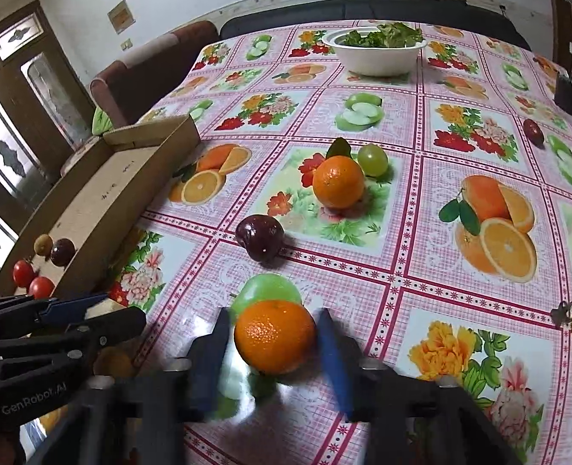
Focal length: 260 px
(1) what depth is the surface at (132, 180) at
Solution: ~20.0 cm
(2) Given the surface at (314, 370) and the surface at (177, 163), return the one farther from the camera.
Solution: the surface at (177, 163)
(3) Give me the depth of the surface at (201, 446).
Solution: ~9.3 cm
